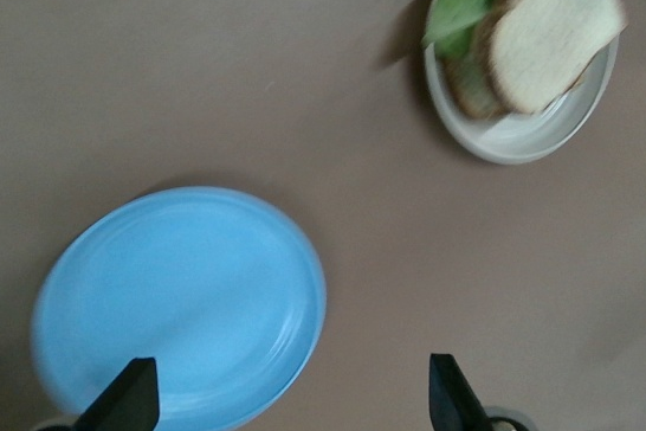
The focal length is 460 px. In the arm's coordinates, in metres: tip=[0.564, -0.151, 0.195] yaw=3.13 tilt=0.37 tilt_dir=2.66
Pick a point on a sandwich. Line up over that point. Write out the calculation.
Sandwich: at (548, 19)
Spot straight below the gripper: (227, 215)
Offset right in the picture ~ 0.240 m
Offset up in the picture ~ 0.139 m
Picture right, in the arm's axes = (cos(yaw), sin(yaw)) = (cos(3.13), sin(3.13)) = (-1.000, 0.012)
Picture up, in the arm's axes = (-sin(yaw), cos(yaw)) = (-0.012, -1.000)
Move = offset right * picture right + offset up * picture up = 0.240 * (-1.000, 0.012) + 0.139 * (-0.012, -1.000) = (-0.242, -0.136) m
Target = tip + move = (0.564, -0.151) + (-0.242, -0.136) = (0.322, -0.287) m
Distance to move = sqrt((-0.242)**2 + (-0.136)**2) = 0.278 m
Lined up to begin with (within 0.02 m)? 0.278 >= 0.02, so no
